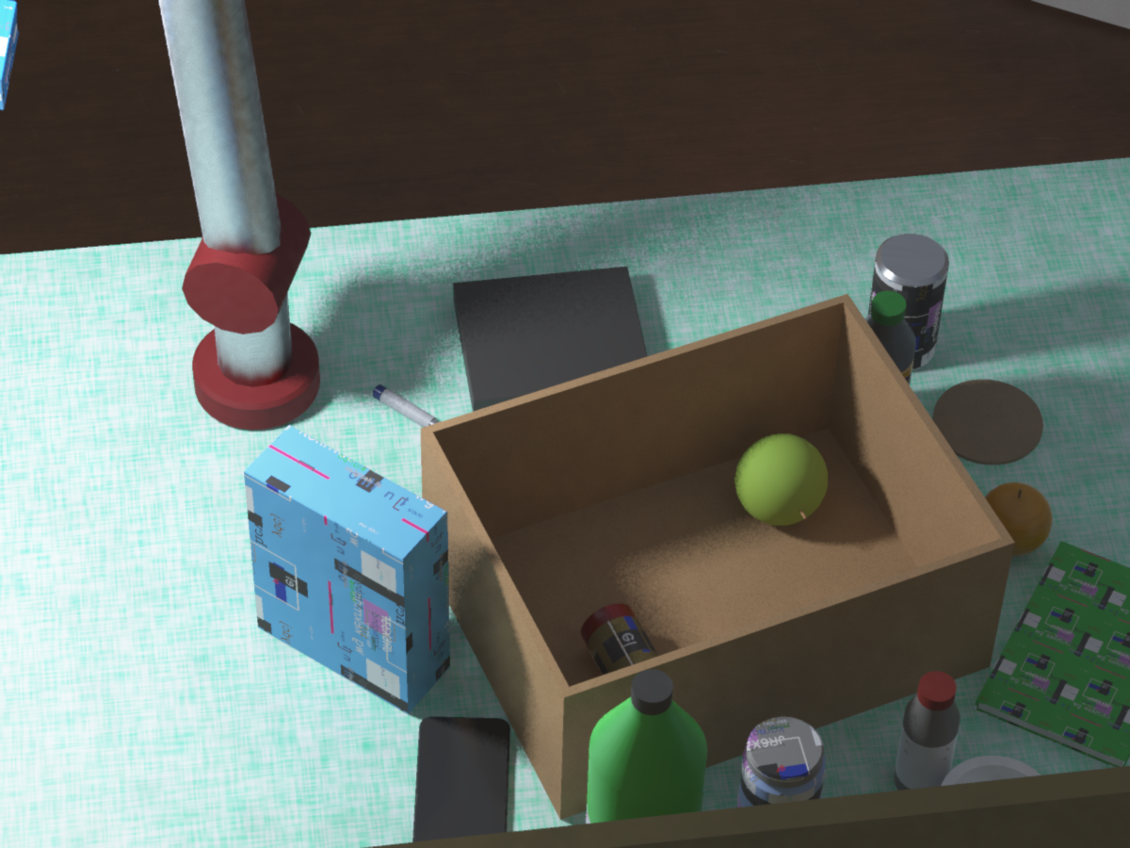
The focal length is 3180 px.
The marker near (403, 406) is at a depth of 2.88 m.
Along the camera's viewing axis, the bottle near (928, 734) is 2.56 m out.
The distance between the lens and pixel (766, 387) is 2.80 m.
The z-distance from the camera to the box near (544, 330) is 2.93 m.
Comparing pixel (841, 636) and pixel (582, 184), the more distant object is pixel (582, 184).
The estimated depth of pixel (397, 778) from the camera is 2.63 m.
